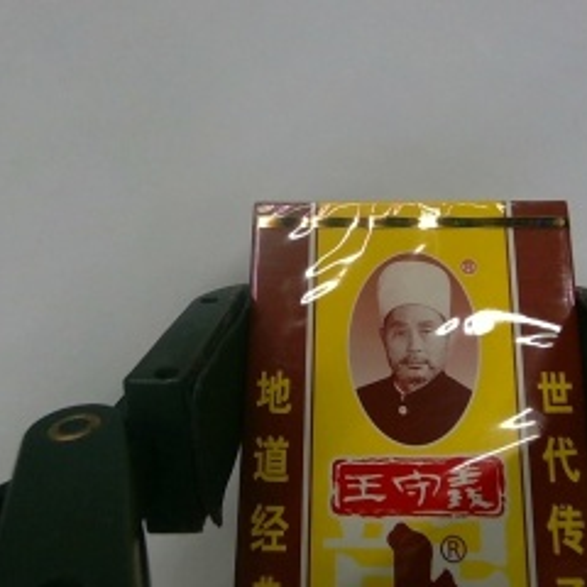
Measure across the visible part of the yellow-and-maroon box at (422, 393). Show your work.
Actual size ≈ 5.3 cm
Endpoints: (248, 393), (580, 393)
Size in pixels = 580 − 248 = 332 px
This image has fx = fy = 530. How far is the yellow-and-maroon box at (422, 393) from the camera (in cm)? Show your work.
Depth = focal length × actual size / size in pixels = 530 × 5.3 / 332 = 8.5 cm
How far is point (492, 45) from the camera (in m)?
0.158
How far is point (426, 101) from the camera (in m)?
0.151
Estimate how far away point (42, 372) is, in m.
0.128
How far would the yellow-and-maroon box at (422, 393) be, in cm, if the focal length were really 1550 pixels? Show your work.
Depth = focal length × actual size / size in pixels = 1550 × 5.3 / 332 = 24.7 cm
